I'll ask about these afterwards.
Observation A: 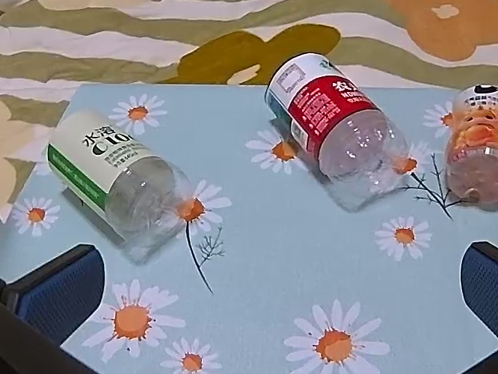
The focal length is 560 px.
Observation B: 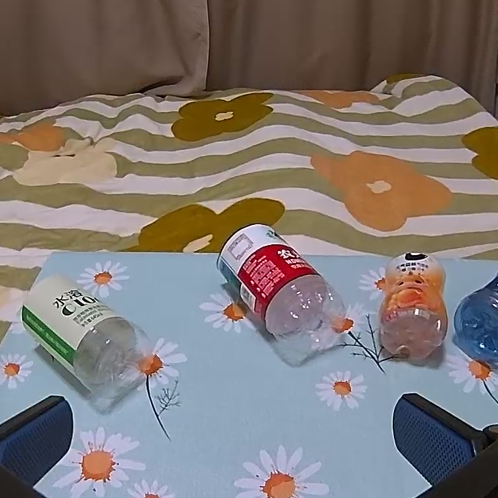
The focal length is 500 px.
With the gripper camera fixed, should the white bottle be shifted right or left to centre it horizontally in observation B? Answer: right
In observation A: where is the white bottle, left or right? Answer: left
